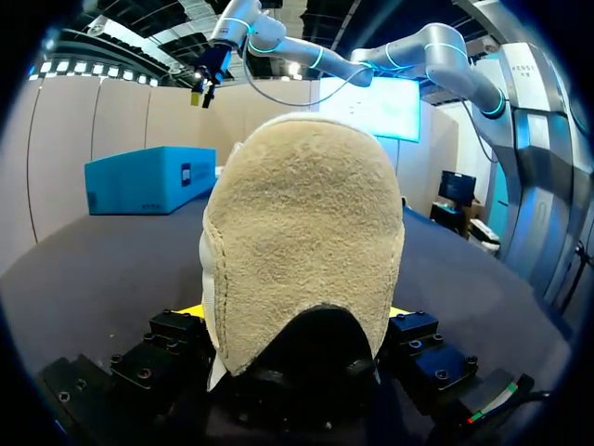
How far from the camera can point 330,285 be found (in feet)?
0.183

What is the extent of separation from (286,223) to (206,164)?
60.3 centimetres

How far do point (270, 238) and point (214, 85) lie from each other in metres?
0.614

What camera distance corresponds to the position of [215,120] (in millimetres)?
2226

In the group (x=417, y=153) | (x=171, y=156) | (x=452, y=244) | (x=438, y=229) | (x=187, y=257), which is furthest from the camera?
(x=417, y=153)

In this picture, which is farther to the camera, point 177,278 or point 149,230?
point 149,230

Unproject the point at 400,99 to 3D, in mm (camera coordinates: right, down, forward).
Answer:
(996, -1210, 1373)

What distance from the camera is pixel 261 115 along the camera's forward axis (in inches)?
84.24

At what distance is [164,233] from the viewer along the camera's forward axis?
0.258 metres

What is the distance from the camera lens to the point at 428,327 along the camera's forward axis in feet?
0.199

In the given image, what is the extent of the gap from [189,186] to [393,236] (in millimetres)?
500

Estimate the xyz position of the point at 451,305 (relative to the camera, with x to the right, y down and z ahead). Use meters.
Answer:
(0.158, 0.078, 0.140)

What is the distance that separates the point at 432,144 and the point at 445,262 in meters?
2.528

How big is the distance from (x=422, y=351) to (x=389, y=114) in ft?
6.584

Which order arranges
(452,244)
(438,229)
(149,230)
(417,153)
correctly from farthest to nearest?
(417,153)
(438,229)
(452,244)
(149,230)

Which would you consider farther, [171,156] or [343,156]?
[171,156]

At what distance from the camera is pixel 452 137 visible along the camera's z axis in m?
1.906

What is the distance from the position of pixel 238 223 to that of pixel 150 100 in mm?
2767

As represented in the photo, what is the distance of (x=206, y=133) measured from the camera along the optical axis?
2.297 m

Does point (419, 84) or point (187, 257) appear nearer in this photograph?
point (187, 257)

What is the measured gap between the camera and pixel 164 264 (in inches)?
7.19

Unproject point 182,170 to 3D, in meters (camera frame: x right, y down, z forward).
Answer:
(-0.263, -0.133, 0.389)

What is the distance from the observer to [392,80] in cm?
133.4
